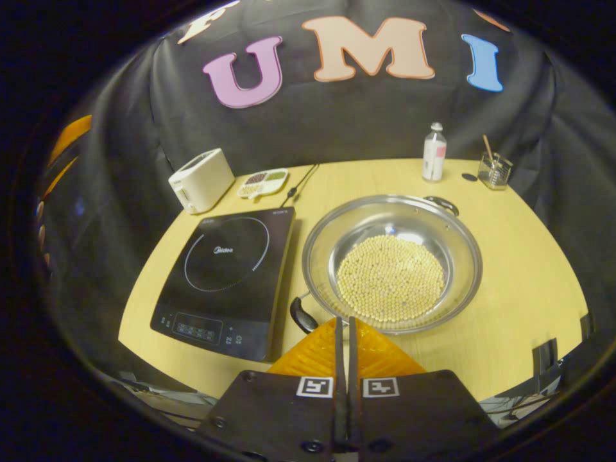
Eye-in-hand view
**Question:** I'd like the distance from the camera to pixel x=325, y=276. Answer in m. Format: JSON
**Answer:** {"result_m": 0.328}

**Question:** I'd like the distance from the camera to pixel x=234, y=249. Answer in m. Format: JSON
**Answer:** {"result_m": 0.381}

**Question:** I'd like the distance from the camera to pixel x=299, y=97. Answer in m. Format: JSON
**Answer:** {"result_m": 0.514}

**Question:** I'd like the distance from the camera to pixel x=359, y=360. Answer in m. Format: JSON
**Answer:** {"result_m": 0.086}

**Question:** I'd like the distance from the camera to pixel x=287, y=339. Answer in m. Format: JSON
**Answer:** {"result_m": 0.276}

**Question:** I'd like the distance from the camera to pixel x=333, y=254. Answer in m. Format: JSON
**Answer:** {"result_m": 0.367}

**Question:** From where this photo was taken, how far away is pixel x=221, y=274? Answer in m. Format: JSON
**Answer:** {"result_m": 0.340}

